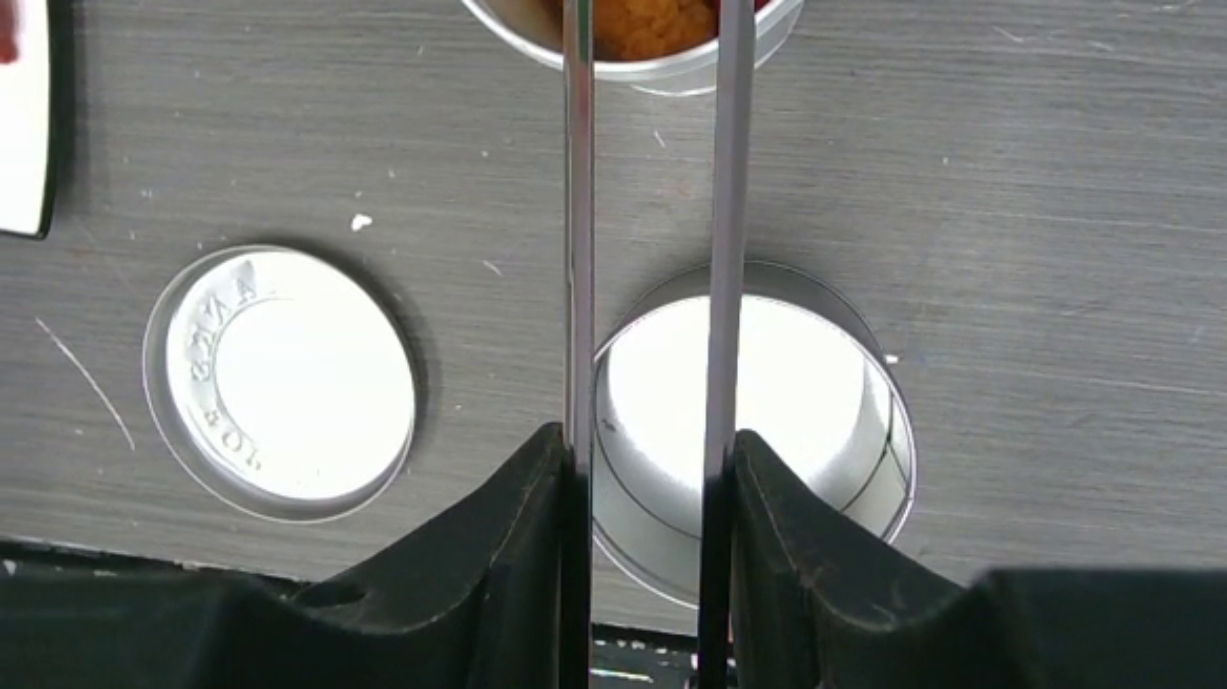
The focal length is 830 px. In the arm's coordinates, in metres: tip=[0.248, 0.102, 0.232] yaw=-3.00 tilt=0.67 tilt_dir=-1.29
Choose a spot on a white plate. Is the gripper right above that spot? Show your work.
White plate: at (34, 53)
Spot straight below the gripper: (714, 278)
Gap right in the image ≈ -0.298 m
Gap up in the image ≈ 0.099 m
Image right, in the arm's axes = (cos(yaw), sin(yaw)) = (cos(-3.00), sin(-3.00)) = (-0.990, -0.141)
Image up, in the arm's axes = (-sin(yaw), cos(yaw)) = (0.141, -0.990)
Move = gap right × image right + gap up × image up = -0.298 × (-0.990, -0.141) + 0.099 × (0.141, -0.990) = (0.309, -0.056) m
New position = tip + move = (0.248, 0.102) + (0.309, -0.056) = (0.557, 0.046) m
Distance to move = √(0.309² + (-0.056)²) = 0.314 m
Lined up (within 0.02 m)? 0.314 ≥ 0.02, so no
